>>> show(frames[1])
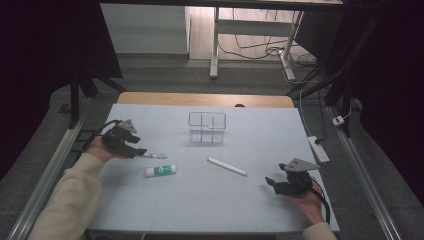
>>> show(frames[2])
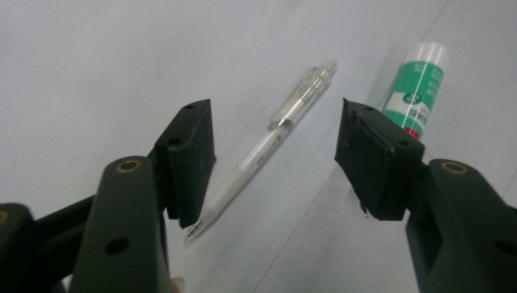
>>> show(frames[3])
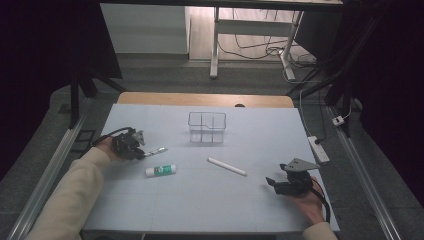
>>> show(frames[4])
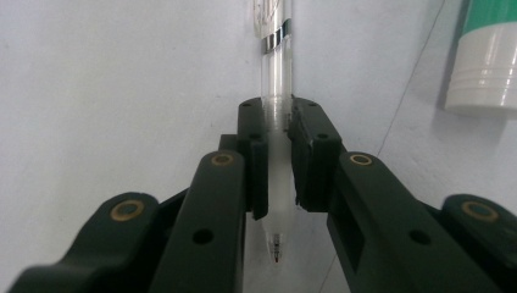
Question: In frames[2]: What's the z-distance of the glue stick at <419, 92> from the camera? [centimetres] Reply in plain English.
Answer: About 15.2 cm.

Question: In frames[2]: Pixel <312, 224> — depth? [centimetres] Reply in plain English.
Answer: Around 16.3 cm.

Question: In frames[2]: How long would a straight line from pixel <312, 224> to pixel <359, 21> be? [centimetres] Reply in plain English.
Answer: About 14.5 cm, straight-line.

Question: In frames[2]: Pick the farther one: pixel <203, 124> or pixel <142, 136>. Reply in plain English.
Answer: The farther one is pixel <142, 136>.

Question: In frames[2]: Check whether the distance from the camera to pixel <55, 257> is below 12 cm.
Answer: Yes.

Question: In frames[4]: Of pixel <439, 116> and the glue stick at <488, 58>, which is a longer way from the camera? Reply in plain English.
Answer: Pixel <439, 116>, I'd say.

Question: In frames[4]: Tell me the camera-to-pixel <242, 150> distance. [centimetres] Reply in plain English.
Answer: Its depth is about 8.4 cm.

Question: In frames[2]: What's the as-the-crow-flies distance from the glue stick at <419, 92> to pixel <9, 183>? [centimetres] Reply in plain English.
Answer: Looks like 26.2 cm.

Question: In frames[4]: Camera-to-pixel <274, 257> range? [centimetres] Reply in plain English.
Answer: I'd say 10.9 cm.

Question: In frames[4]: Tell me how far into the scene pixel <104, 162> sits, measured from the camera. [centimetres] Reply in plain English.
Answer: Around 11.5 cm.

